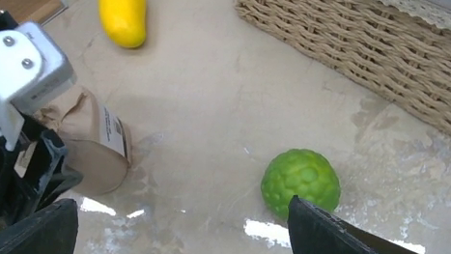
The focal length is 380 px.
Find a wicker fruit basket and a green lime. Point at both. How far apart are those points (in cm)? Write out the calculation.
Wicker fruit basket: pixel (418, 63), depth ≈ 34.4 cm
Green lime: pixel (302, 173), depth ≈ 34.8 cm
Offset across the image ≈ 14.6 cm
Depth offset = 34.8 - 34.4 = 0.4 cm
Distance = √(offset across the image² + depth offset²) = √(14.6² + 0.4²) = 14.6 cm
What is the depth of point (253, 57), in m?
0.48
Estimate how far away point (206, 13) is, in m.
0.52
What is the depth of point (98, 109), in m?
0.39
